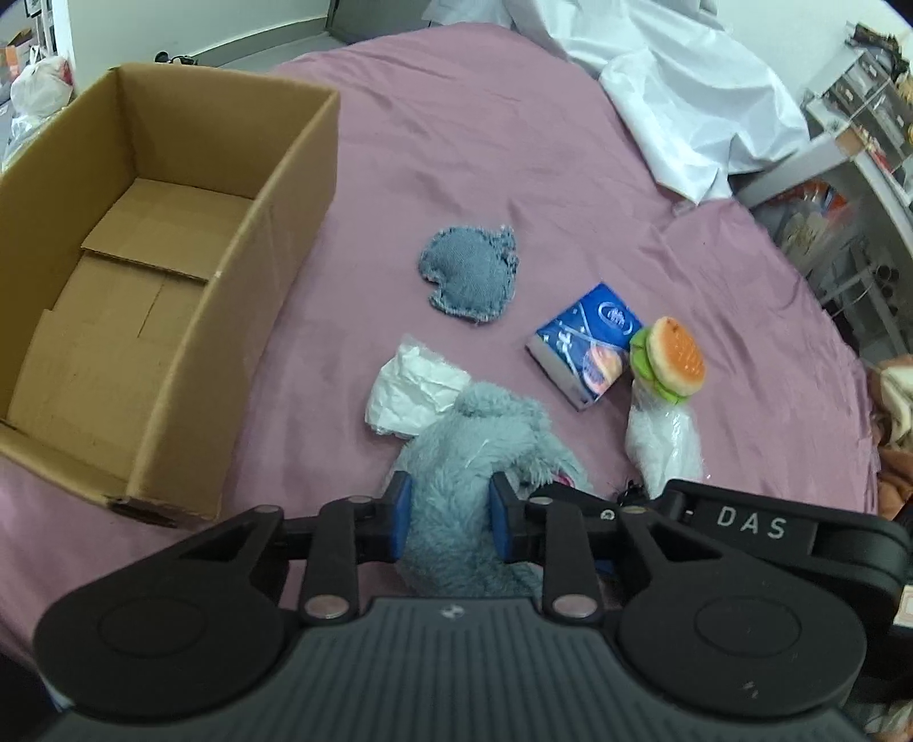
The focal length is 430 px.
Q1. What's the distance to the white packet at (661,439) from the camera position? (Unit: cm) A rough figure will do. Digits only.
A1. 21

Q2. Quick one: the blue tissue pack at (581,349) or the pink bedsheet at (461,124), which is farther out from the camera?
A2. pink bedsheet

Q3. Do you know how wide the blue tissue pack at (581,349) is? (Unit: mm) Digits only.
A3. 50

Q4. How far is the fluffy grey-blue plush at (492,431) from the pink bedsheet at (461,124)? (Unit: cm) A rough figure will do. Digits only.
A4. 29

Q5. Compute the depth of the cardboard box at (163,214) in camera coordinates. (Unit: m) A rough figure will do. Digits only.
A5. 0.21

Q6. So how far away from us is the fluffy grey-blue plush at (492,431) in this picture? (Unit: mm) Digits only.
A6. 161

